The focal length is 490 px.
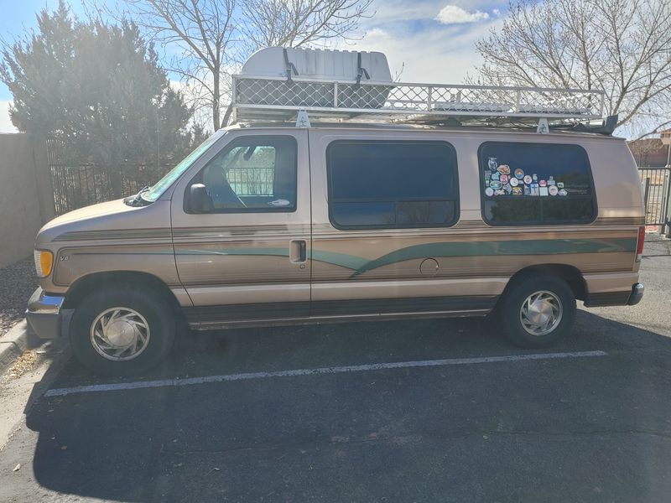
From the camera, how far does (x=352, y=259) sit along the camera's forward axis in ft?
14.2

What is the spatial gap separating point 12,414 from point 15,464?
0.75 m

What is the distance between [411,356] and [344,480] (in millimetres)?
1960

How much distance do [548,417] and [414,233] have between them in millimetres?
1803

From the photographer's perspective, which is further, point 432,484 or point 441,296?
point 441,296

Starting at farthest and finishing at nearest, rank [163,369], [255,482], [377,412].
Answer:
[163,369] → [377,412] → [255,482]

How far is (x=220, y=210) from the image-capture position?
405cm

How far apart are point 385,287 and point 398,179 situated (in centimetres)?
97

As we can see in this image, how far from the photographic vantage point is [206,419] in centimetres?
354

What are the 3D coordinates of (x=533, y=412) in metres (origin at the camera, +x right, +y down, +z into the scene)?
(1.48, 1.20, 3.67)

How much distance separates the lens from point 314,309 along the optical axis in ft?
14.5

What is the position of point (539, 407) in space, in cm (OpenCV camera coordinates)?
(156, 119, 374)

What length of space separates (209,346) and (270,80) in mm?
2583

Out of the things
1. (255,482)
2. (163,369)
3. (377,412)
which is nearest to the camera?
(255,482)

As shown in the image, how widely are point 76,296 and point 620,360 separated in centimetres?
492

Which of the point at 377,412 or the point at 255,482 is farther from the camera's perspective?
the point at 377,412

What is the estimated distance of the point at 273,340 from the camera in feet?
16.5

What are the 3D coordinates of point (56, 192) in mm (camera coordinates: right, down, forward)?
(-5196, -1102, 9141)

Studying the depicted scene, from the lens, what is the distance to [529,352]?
4.82 metres

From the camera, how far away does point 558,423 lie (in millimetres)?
3512

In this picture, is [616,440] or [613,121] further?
[613,121]

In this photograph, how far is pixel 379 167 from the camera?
4.35 meters

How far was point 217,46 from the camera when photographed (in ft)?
39.7
